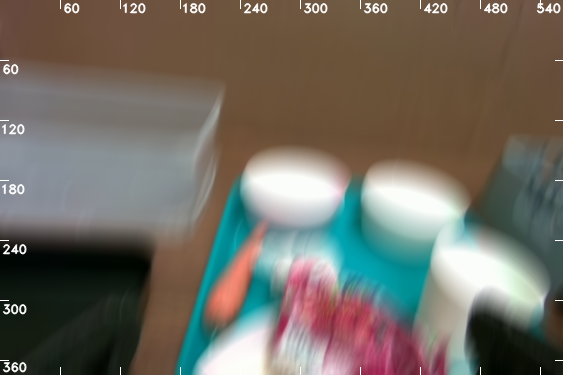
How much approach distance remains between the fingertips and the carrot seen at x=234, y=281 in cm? 14.9 cm
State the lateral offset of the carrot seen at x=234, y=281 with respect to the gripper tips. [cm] 5.8 cm to the left
